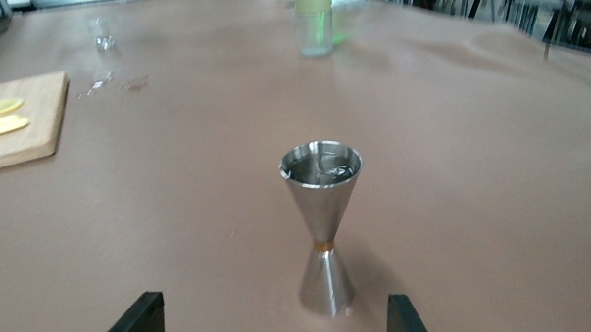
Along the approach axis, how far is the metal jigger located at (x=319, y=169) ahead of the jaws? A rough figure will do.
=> Around 3 inches to go.
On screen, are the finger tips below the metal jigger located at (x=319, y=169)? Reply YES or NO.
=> YES.
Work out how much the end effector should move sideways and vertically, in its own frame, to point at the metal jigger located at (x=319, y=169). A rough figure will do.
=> It's 1 inch right and 2 inches up in the gripper's frame.
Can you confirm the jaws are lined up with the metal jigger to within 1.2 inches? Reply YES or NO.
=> NO
